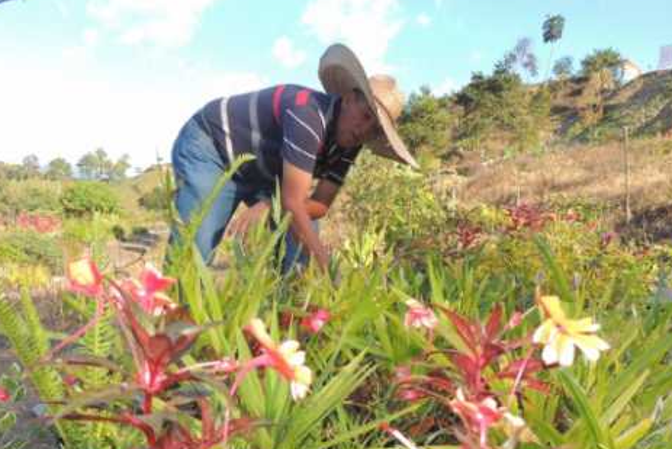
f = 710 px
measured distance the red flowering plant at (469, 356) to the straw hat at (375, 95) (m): 1.39
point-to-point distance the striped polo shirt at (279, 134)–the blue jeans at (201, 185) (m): 0.27
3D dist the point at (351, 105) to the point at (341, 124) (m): 0.06
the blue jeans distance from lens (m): 2.06
